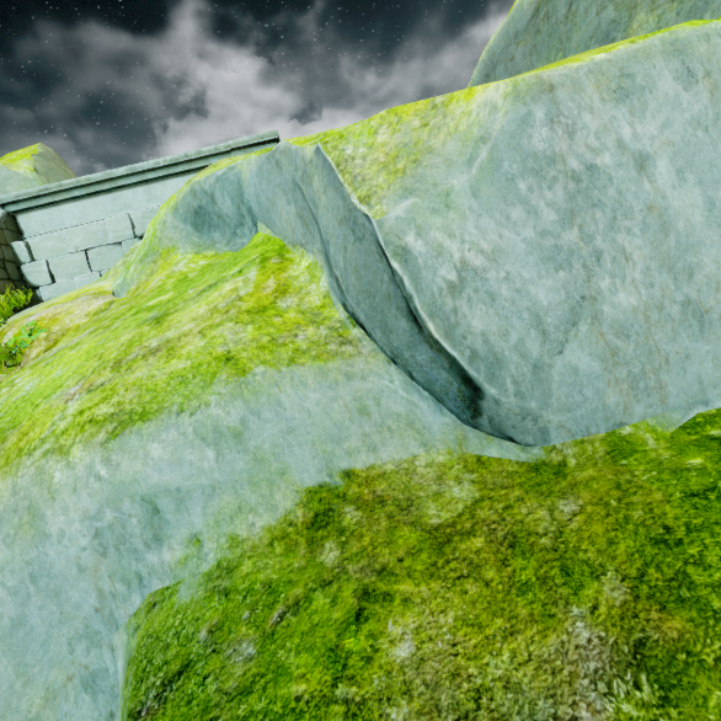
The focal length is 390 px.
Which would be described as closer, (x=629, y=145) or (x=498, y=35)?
(x=629, y=145)

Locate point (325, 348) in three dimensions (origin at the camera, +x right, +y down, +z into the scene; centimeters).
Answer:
(-20, -6, 220)

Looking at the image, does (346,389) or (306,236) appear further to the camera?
(306,236)

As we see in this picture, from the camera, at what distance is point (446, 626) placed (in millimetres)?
1295

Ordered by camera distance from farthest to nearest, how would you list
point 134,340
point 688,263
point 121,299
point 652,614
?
point 121,299 > point 134,340 > point 688,263 > point 652,614

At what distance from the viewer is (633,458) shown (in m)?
1.66

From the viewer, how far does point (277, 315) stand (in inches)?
96.4

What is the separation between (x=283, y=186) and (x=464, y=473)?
8.23 feet

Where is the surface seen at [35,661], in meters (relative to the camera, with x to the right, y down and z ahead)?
(-1.52, 1.40, 1.82)

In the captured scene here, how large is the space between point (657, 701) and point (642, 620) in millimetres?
192

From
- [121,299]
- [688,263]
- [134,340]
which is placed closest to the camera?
[688,263]

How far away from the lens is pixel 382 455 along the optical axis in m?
2.01

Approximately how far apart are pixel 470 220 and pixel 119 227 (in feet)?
24.5

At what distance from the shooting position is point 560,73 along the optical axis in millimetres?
1783

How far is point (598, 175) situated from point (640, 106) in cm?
39

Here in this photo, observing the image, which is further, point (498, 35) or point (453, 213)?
point (498, 35)

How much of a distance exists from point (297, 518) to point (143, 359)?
1429 mm

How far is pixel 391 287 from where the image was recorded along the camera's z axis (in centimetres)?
184

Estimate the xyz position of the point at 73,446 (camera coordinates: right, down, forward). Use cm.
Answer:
(-141, 42, 192)

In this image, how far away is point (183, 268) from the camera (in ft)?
14.8

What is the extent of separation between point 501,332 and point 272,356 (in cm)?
117

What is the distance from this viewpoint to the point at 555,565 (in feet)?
4.47

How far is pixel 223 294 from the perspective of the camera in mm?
2817
